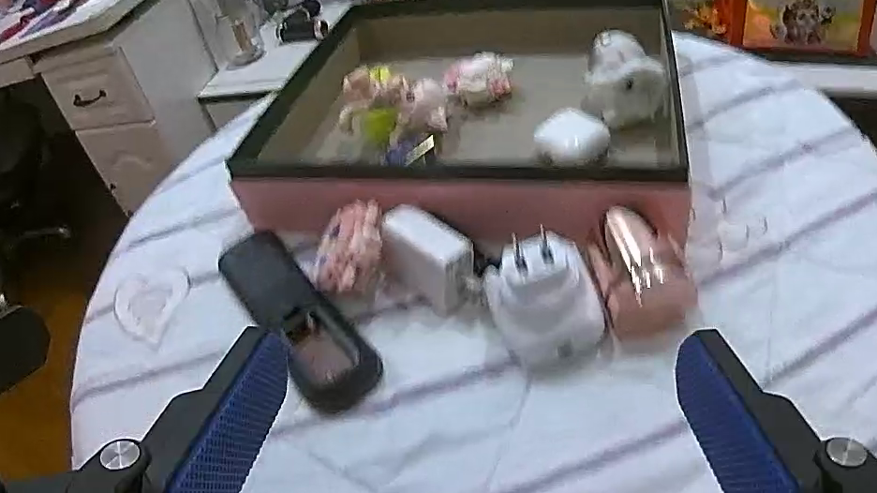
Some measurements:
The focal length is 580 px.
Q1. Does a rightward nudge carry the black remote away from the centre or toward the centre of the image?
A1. Toward the centre

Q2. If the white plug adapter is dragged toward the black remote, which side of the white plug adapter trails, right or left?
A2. Right

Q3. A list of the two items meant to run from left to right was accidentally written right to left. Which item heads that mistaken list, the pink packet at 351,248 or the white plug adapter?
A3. The white plug adapter

